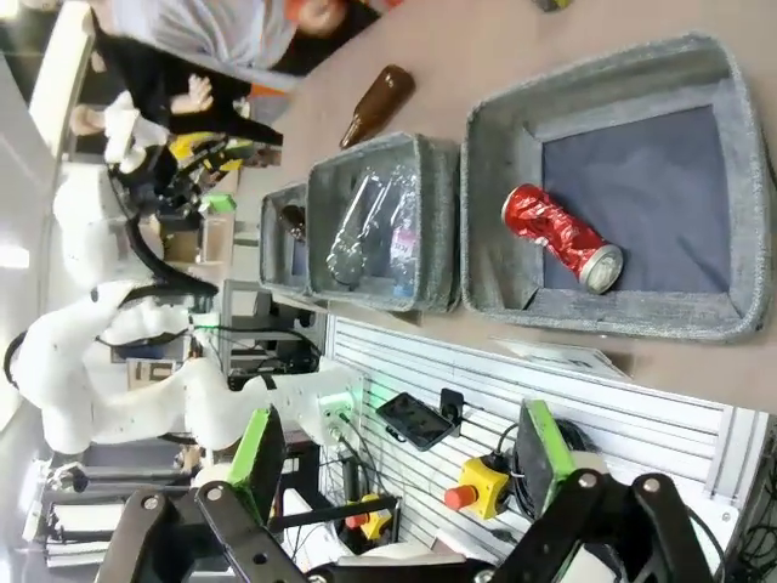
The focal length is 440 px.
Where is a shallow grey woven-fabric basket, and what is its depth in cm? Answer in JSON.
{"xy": [432, 157], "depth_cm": 50.2}
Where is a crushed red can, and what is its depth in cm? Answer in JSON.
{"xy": [538, 219], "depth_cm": 39.8}
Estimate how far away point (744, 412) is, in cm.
36.0
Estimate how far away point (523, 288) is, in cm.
45.1
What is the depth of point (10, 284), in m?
3.194
